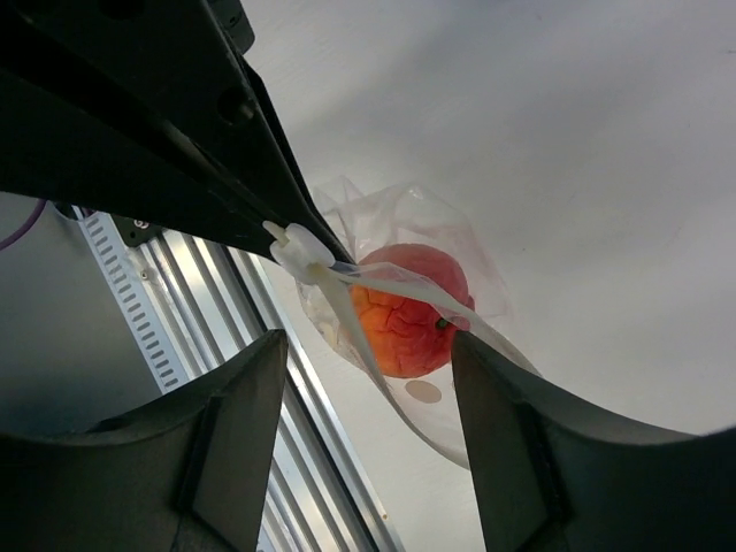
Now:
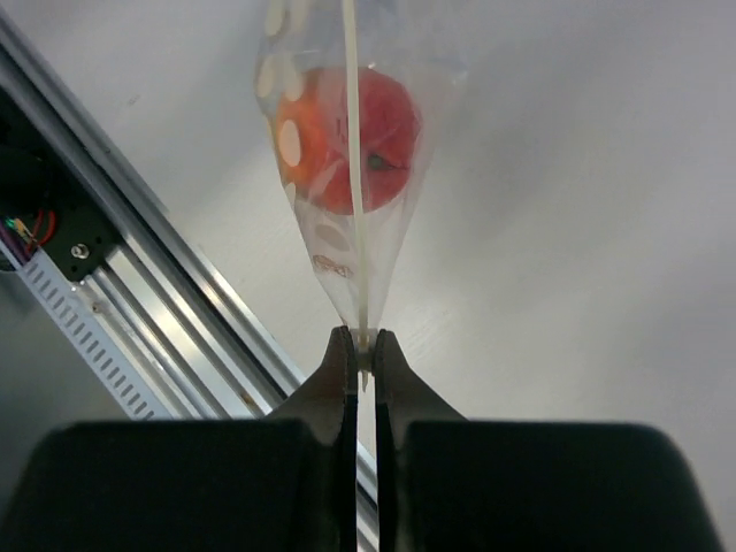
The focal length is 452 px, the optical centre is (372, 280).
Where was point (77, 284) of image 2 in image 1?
[132, 249]
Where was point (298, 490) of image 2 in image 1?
on the gripper
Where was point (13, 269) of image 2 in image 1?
[75, 218]
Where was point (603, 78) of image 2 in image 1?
[671, 203]
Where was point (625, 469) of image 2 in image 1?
on the gripper
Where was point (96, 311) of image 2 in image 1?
[144, 278]
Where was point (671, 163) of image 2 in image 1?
[710, 298]
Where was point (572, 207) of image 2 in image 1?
[607, 311]
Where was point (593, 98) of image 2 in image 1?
[657, 218]
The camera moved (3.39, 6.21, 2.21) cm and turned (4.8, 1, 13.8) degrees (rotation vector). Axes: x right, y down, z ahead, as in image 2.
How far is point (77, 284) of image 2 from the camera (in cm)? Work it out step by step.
Same point in image 1: (132, 249)
Lens distortion: small
With the camera's turn undone = (132, 249) rotated by (-4.8, -1, -13.8) degrees = (125, 346)
Disparity in y = 346 - 284 = 62 px
Pixels from centre = 346 - 280 = 66 px
Depth = (focal length * move down - pixels from centre * move ahead) / disparity = (452 * 6.21 - 66 * 2.21) / 62 = (2806.92 - 145.86) / 62 = 2661.06 / 62 = 42.9 cm
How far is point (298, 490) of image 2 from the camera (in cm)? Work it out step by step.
Same point in image 1: it moves with the camera, so can't triangulate
Depth by eye ~ 4.3 cm
